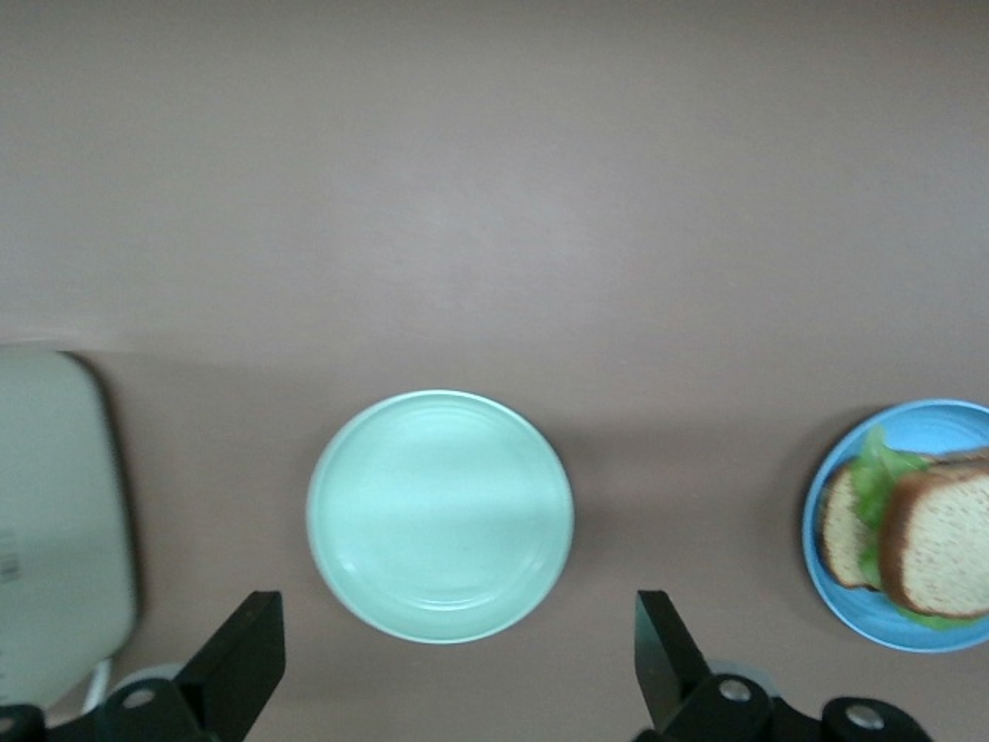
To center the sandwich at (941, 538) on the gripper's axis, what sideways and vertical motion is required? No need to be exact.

It's 32 cm to the right and 7 cm down.

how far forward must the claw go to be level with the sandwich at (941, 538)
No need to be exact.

24 cm along the approach axis.

